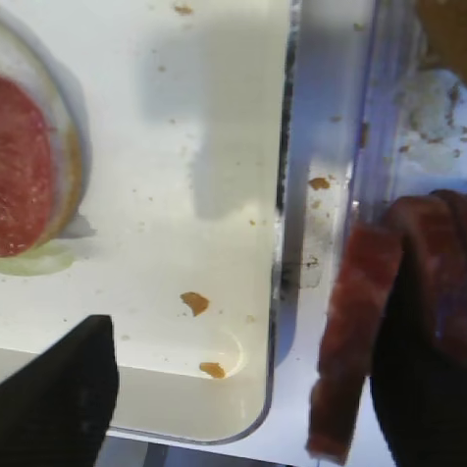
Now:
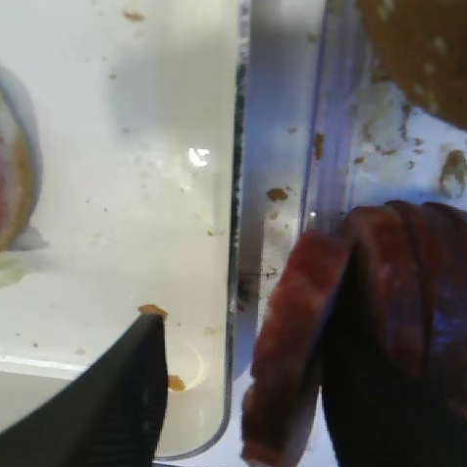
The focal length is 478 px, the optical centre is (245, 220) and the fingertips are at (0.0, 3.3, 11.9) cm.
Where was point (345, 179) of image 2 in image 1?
[390, 167]
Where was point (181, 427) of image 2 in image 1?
[219, 413]
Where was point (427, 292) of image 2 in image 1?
out of view
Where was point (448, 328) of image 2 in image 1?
out of view
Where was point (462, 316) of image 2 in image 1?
out of view
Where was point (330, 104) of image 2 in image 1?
[375, 92]
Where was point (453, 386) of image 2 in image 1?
out of view
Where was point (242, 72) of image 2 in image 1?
[292, 59]
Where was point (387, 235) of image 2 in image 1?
[434, 226]
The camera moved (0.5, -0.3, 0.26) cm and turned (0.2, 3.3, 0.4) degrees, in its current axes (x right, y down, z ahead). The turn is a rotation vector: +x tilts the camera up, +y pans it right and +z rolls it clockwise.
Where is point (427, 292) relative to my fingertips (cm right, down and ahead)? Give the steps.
Same point in image 1: out of view, so can't triangulate
Depth ≈ 10.6 cm
Right of the camera = (x - centre x) · depth / focal length = (427 - 245) · 10.6 / 478 = 4.0 cm
Down from the camera = (y - centre y) · depth / focal length = (292 - 220) · 10.6 / 478 = 1.6 cm
From the fingertips = (right, down, depth) - fingertips = (4.0, 1.6, 10.6) - (0.0, 3.3, 11.9) = (4.0, -1.7, -1.3) cm
Between the fingers? no
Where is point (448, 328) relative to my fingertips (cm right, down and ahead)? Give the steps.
Same point in image 1: out of view, so can't triangulate
Depth ≈ 10.6 cm
Right of the camera = (x - centre x) · depth / focal length = (448 - 245) · 10.6 / 478 = 4.5 cm
Down from the camera = (y - centre y) · depth / focal length = (328 - 220) · 10.6 / 478 = 2.4 cm
From the fingertips = (right, down, depth) - fingertips = (4.5, 2.4, 10.6) - (0.0, 3.3, 11.9) = (4.5, -0.9, -1.3) cm
Between the fingers? maybe
